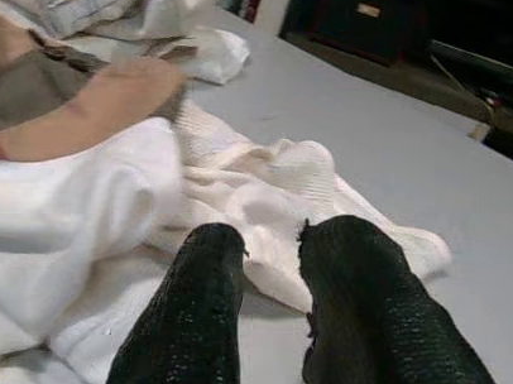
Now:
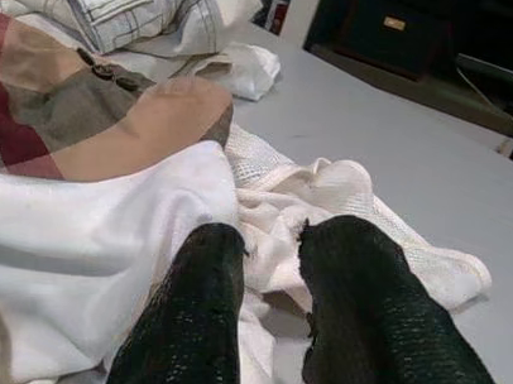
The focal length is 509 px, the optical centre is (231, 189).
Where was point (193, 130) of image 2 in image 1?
[143, 108]
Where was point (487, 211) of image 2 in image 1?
[451, 191]
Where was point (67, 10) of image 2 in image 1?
out of view
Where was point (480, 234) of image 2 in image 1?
[444, 213]
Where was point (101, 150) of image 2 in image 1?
[49, 130]
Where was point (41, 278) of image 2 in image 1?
out of view
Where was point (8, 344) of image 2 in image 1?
out of view
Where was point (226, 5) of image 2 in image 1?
out of view
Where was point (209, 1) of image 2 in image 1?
out of view
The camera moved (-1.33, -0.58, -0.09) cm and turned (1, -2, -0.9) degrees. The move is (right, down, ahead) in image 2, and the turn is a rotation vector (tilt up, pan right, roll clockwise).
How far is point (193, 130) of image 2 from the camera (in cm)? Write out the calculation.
Same point in image 1: (143, 108)
Lens distortion: small
Without the rotation = (143, 108) rotated by (-1, 2, 0.9) degrees = (163, 116)
Disparity in x = 163 − 193 = -30 px
Pixels from centre = 163 − 231 = -68 px
Depth = (focal length × move right − pixels from centre × move ahead) / disparity = (509 × (-1.33) − (-68) × (-0.09)) / (-30) = (-676.97 − 6.12) / (-30) = -683.09 / (-30) = 22.8 cm
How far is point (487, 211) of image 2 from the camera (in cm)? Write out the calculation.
Same point in image 1: (451, 191)
Lens distortion: small
Without the rotation = (451, 191) rotated by (-1, 2, 0.9) degrees = (472, 204)
Disparity in x = 472 − 487 = -15 px
Pixels from centre = 472 − 231 = 241 px
Depth = (focal length × move right − pixels from centre × move ahead) / disparity = (509 × (-1.33) − 241 × (-0.09)) / (-15) = (-676.97 − (-21.69)) / (-15) = -655.28 / (-15) = 43.7 cm
